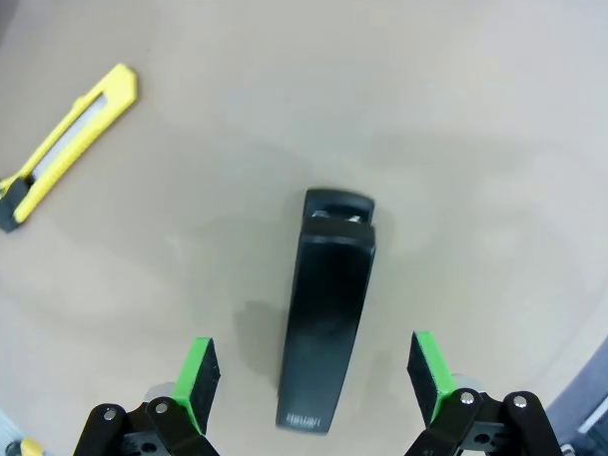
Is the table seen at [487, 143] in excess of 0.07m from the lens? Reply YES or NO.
YES
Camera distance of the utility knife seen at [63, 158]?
about 17.2cm
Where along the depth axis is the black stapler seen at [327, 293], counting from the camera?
about 12.9cm
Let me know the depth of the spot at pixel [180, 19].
about 15.8cm
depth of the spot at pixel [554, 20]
about 14.0cm
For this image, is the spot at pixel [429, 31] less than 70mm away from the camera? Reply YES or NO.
NO
